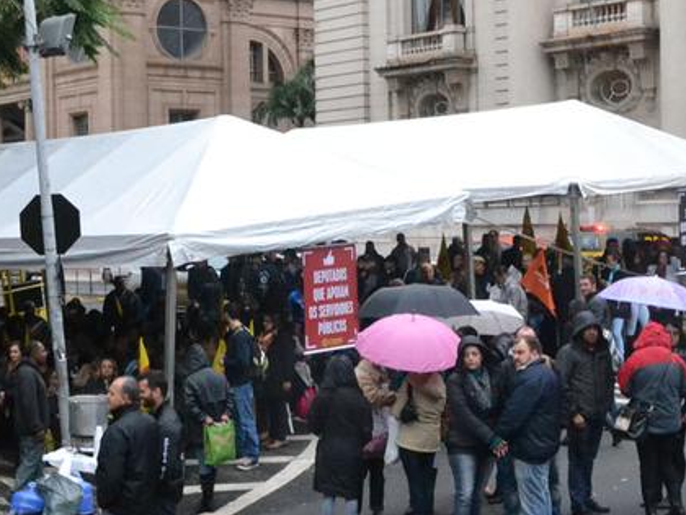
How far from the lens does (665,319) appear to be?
23304 mm

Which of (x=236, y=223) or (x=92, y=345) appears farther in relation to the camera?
(x=92, y=345)

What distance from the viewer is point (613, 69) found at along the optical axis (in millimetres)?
38231

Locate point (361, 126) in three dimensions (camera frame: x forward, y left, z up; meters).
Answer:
(23.71, -0.29, 2.13)

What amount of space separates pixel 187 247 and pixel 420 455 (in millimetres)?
4212

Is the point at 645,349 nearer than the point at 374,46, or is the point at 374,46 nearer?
the point at 645,349

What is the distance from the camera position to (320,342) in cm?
1625

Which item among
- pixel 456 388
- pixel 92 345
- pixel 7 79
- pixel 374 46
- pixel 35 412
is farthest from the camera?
pixel 374 46

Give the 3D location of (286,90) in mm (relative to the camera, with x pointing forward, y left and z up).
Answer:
(55904, 2193, 6442)

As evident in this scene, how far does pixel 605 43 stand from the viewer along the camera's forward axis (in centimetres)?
3770

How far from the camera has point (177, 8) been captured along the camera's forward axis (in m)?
56.2

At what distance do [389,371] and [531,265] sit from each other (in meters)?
7.86

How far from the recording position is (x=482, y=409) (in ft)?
36.7

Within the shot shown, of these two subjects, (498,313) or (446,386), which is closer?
(446,386)

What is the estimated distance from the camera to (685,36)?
36.1m

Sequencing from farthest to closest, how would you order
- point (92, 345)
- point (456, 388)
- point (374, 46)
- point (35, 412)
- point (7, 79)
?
1. point (374, 46)
2. point (7, 79)
3. point (92, 345)
4. point (35, 412)
5. point (456, 388)

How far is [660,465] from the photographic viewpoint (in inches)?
478

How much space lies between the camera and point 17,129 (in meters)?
61.0

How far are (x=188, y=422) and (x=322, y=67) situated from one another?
3195 centimetres

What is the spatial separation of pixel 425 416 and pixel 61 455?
116 inches

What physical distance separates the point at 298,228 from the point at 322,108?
96.1 feet

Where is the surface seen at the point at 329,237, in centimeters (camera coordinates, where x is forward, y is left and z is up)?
(1618, 16, 22)

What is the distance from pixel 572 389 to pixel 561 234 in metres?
13.2
